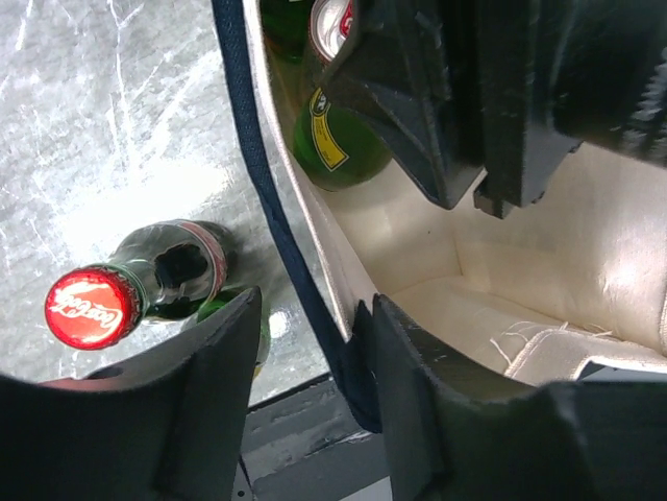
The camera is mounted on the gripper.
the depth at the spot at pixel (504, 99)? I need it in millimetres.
81 mm.

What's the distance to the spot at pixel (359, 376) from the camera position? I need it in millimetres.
143 mm.

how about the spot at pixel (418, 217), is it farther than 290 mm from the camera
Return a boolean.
True

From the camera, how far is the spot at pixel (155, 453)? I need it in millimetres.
65 mm.

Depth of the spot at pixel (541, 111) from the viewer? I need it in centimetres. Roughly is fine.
8 cm.

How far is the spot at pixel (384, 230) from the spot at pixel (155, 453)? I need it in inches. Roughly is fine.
13 in.

